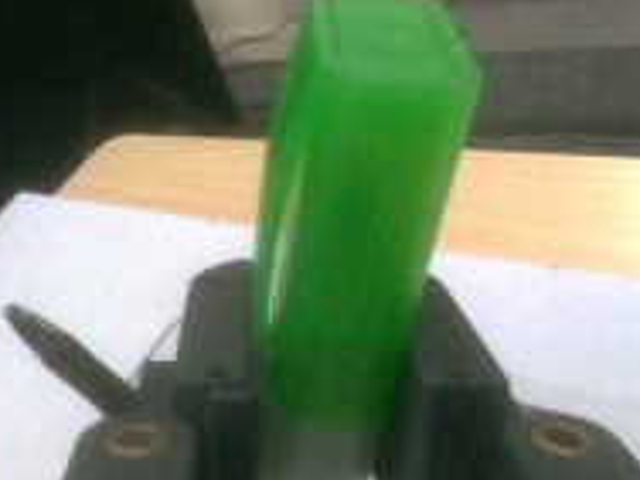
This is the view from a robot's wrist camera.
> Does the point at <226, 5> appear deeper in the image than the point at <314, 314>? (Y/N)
Y
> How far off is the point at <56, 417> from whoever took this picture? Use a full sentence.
The range from the camera to the point at <56, 417> is 36.5 centimetres.
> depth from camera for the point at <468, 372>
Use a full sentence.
The z-distance from the camera to the point at <468, 372> is 7.7 centimetres.
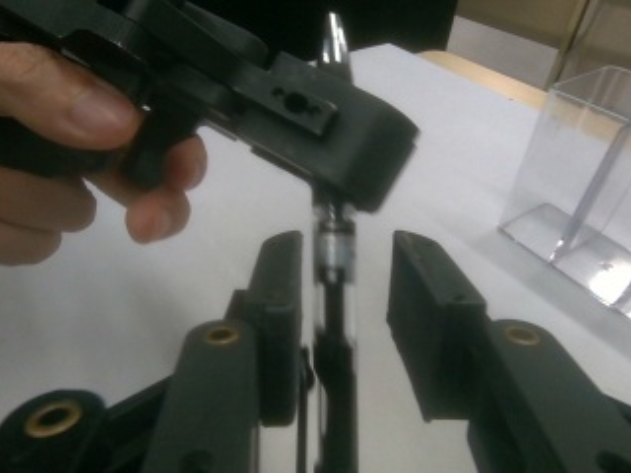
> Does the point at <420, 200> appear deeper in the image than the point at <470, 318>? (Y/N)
Y
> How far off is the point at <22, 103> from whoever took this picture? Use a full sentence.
The range from the camera to the point at <22, 103> is 10.9 centimetres.
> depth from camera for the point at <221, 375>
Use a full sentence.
The z-distance from the camera to the point at <221, 375> is 6.0 centimetres.
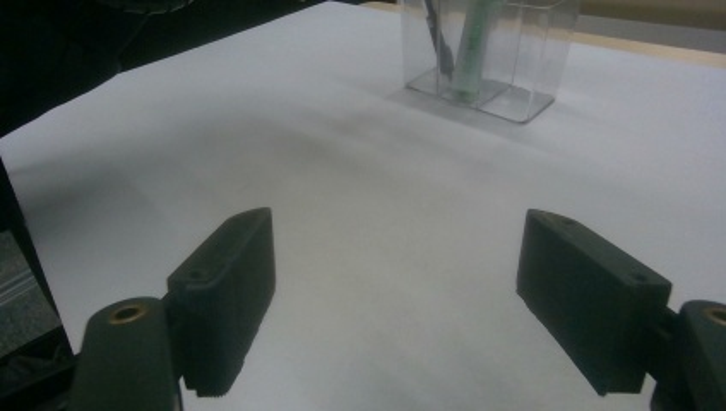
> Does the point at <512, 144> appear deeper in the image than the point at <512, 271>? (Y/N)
Y
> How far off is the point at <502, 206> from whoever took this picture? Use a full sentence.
The range from the camera to the point at <502, 206> is 23.0 centimetres.
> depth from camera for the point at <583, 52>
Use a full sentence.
The z-distance from the camera to the point at <583, 52> is 38.6 centimetres.
